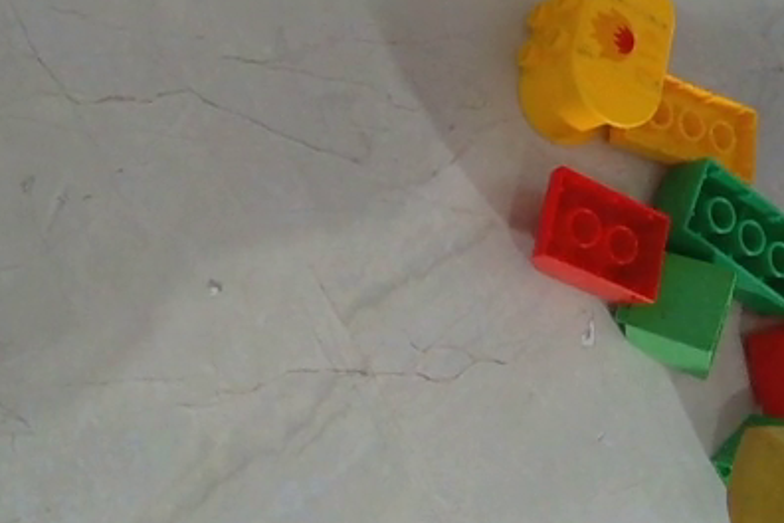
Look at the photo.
Horizontally in the image, which side of the gripper is the green brick seen at column 676, row 329 on?
Answer:
right
Suppose the rounded yellow block seen at column 592, row 58 doesn't move. Would the gripper need to move left to come in line with it?
Answer:
no
Should the green lego seen at column 725, row 224 be moved right or left so that it lands in the horizontal middle of the photo?
Answer:
left
is the red two-stud brick seen at column 602, row 240 on the left or right of the robot's hand in this shot?
Answer:
right
In screen terms, is the red two-stud brick seen at column 602, row 240 up or down from the green brick seen at column 676, row 329?
Answer:
up
Considering only the vertical axis of the image, is the green brick seen at column 676, row 329 down or up from the rounded yellow block seen at column 592, row 58?
Answer:
down
Answer down or up: on screen, which way is the green lego seen at column 725, row 224 from the rounded yellow block seen at column 592, row 58?
Answer:
down
